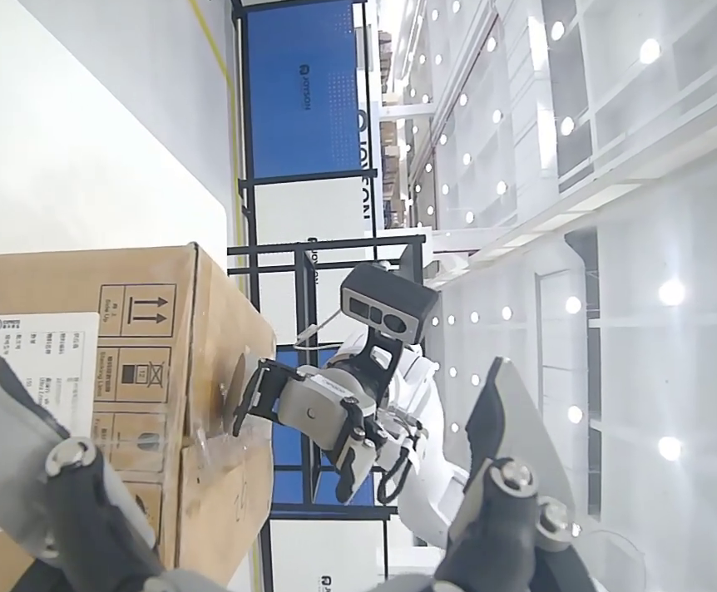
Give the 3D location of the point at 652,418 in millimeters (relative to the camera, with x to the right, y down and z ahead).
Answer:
(3113, 1296, 4424)

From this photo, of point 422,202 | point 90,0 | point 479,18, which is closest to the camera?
point 90,0

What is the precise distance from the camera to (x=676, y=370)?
4.317 meters

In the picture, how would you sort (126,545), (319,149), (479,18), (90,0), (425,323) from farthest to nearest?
(479,18) > (319,149) > (90,0) > (425,323) > (126,545)

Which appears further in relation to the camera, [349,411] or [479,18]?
[479,18]

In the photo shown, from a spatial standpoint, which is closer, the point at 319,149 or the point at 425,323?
the point at 425,323

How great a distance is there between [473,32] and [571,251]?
291.8cm

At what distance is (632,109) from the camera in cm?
462.9

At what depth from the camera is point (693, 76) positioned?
13.618ft

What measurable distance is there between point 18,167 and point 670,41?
566.0 centimetres

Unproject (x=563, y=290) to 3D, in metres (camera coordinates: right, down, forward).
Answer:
(2.675, -0.055, 5.647)

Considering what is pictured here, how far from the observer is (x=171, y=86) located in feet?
7.002

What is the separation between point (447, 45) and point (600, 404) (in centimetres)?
472.0

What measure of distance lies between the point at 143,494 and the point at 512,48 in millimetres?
6154

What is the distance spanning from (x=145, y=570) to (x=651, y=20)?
5.844m

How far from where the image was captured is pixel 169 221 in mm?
552

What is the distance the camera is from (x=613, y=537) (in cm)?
413.3

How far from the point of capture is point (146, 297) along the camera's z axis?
22.1 cm

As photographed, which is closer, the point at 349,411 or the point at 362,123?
the point at 349,411

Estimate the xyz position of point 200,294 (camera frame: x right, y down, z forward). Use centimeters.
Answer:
(-9.5, -0.1, 23.3)

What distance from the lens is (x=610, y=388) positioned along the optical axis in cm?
491.3

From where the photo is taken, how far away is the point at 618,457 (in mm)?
4536

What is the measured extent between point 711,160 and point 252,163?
4593 millimetres
